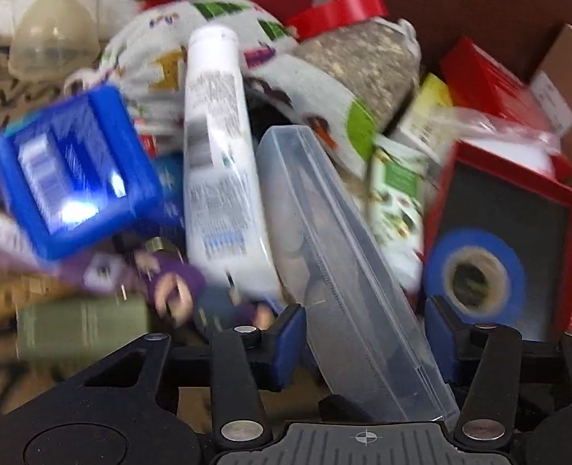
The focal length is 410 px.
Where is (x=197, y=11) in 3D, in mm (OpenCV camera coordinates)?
(-58, -129, 216)

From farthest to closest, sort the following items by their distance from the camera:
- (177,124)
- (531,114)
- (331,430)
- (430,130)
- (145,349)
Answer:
(531,114) → (430,130) → (177,124) → (145,349) → (331,430)

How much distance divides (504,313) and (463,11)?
0.283m

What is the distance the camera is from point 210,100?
0.193m

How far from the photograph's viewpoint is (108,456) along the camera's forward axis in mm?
55

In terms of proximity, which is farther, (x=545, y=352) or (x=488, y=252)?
(x=488, y=252)

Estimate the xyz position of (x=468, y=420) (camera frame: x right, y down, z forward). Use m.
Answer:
(0.030, 0.033, 0.060)

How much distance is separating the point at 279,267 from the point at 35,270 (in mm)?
123

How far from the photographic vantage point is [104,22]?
0.326 metres

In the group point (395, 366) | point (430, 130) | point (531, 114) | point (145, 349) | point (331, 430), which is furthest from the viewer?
point (531, 114)

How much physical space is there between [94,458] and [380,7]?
0.955 ft

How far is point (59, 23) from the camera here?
0.271 meters

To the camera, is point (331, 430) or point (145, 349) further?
point (145, 349)

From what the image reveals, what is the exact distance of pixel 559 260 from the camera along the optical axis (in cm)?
21.4

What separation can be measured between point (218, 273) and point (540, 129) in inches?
10.77

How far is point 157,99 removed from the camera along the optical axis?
0.676 ft

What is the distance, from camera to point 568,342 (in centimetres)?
8.0

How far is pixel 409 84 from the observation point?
248 millimetres

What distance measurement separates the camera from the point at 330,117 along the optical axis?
0.216 m

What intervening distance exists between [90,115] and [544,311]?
251 mm

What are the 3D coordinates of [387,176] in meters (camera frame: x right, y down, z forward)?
(0.057, -0.032, 0.227)

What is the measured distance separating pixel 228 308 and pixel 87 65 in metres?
0.255

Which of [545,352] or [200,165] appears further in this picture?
[200,165]
